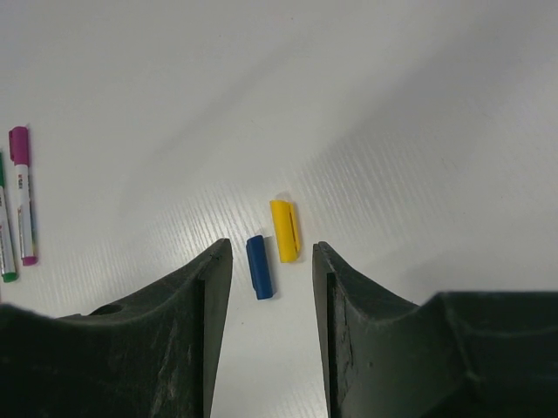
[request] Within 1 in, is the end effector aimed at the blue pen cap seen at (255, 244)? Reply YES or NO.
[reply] NO
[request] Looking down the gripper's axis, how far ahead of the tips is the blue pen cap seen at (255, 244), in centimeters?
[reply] About 4 cm, forward only.
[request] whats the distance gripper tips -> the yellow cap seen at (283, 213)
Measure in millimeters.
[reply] Distance is 77 mm.
